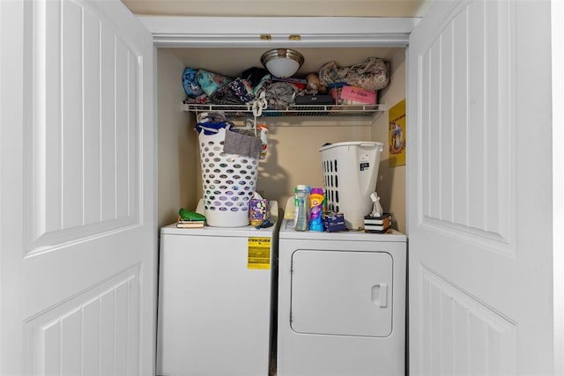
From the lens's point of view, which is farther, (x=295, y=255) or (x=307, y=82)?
(x=307, y=82)

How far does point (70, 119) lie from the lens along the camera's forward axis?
77 centimetres

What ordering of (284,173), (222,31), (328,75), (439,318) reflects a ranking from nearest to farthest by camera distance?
(439,318) < (222,31) < (328,75) < (284,173)

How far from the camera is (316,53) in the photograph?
1.61 m

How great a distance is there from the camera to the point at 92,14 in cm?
85

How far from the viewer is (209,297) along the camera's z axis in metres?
1.34

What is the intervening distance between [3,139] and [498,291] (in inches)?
51.3

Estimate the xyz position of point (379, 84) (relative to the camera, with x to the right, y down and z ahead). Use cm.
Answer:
(65, -69, 165)

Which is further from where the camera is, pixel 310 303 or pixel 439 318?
pixel 310 303

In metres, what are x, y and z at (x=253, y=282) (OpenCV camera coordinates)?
(-0.15, 0.50, 1.32)

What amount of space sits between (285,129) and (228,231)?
107 centimetres

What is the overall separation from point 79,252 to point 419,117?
55.8 inches

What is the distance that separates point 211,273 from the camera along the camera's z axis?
1336 mm

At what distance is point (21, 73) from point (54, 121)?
133mm

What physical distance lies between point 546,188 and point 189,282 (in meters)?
1.45

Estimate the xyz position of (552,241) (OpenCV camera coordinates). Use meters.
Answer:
(0.56, 0.11, 0.51)

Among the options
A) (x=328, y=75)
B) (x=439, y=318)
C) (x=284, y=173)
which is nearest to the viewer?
(x=439, y=318)

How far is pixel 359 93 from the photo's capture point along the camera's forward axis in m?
1.73

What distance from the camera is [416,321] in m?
1.13

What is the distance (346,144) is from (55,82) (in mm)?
1238

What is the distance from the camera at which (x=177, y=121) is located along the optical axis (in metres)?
1.70

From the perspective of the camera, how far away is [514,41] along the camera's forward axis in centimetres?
61

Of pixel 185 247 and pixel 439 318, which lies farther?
pixel 185 247
